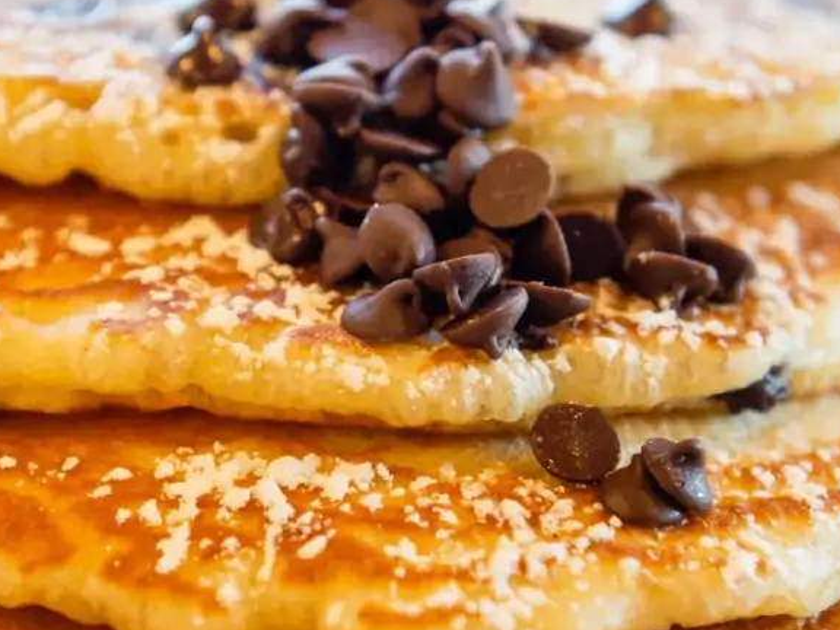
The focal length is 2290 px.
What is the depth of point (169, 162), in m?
0.220
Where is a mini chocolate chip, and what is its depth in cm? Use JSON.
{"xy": [371, 32], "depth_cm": 22.9}
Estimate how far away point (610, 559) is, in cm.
20.1
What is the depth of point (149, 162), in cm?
22.0
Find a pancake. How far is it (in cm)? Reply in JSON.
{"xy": [411, 508], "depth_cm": 20.4}
